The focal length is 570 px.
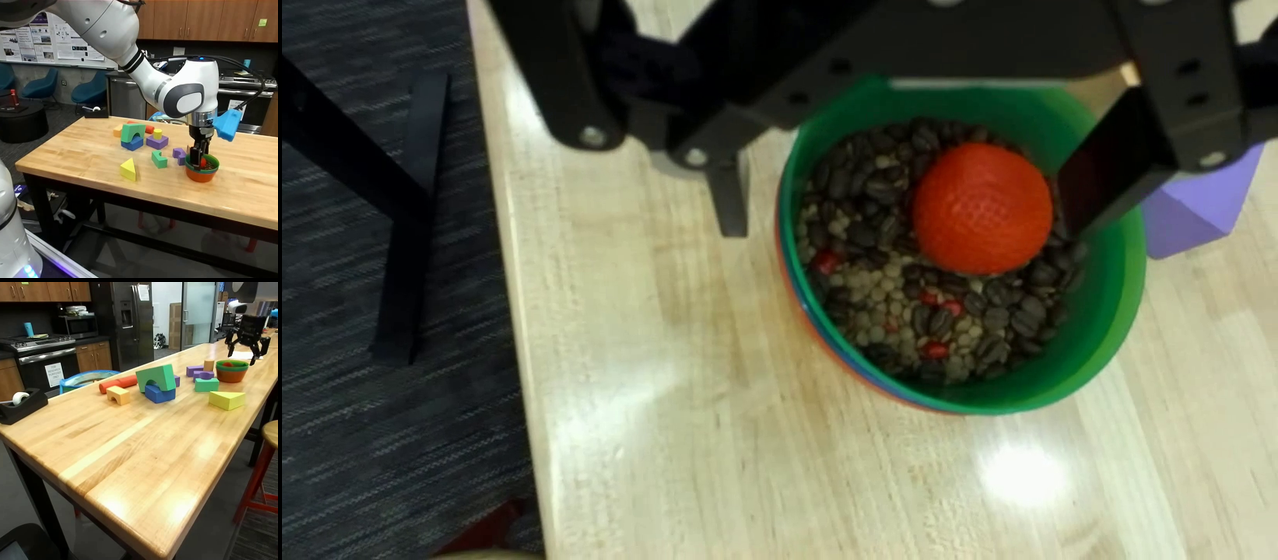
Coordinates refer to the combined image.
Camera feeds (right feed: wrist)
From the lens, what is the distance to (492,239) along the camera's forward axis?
98.5cm

